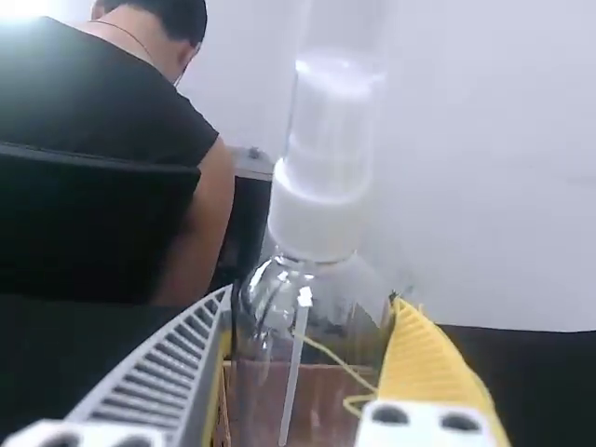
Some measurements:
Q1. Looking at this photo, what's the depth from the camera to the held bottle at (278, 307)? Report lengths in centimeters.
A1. ~10.9 cm.

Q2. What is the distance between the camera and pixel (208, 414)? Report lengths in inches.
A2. ~3.7 in.

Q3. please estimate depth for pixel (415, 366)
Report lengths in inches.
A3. ~3.8 in.

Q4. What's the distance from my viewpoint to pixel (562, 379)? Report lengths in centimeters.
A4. ~51.8 cm.

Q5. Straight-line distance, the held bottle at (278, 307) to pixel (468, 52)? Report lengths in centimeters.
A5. ~107.1 cm.

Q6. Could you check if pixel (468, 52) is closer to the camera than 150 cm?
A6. Yes.

